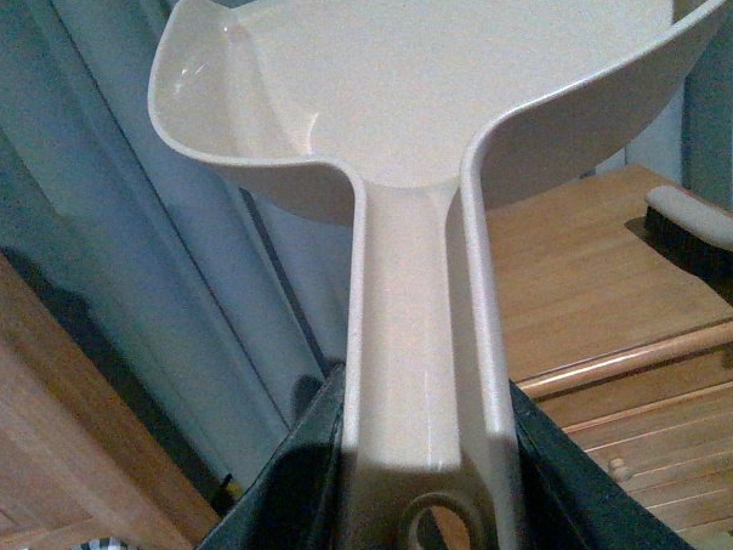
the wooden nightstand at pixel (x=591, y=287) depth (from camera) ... 576 mm.
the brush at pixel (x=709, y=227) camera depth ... 506 mm.
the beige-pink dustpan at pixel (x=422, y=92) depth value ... 210 mm.
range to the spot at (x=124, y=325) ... 844 mm.
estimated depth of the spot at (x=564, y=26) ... 192 mm.
